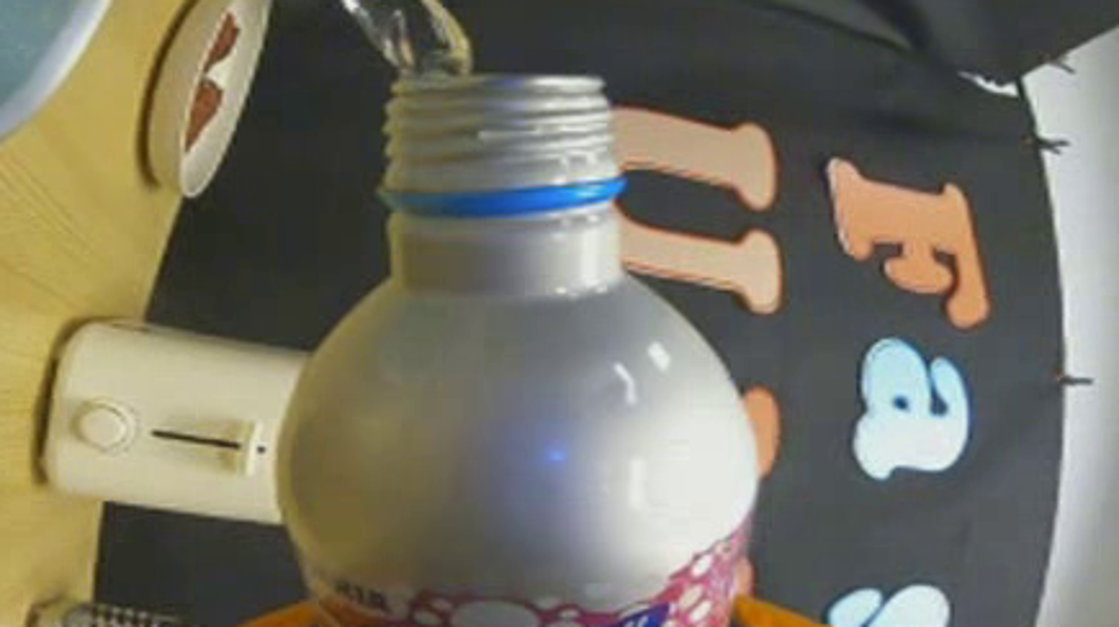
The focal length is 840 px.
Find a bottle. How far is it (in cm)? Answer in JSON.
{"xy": [513, 432], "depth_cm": 9.3}
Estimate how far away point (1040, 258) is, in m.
1.143
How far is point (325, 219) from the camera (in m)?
0.866
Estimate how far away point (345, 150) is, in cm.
88.6
